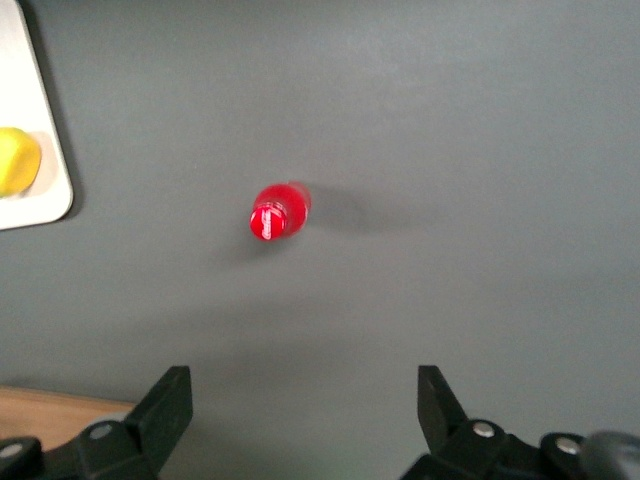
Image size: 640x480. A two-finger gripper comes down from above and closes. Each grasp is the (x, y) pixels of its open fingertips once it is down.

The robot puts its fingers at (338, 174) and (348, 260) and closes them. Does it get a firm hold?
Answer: No

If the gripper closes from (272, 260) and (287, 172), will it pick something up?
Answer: Yes

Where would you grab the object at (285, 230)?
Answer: [[274, 255], [282, 175]]

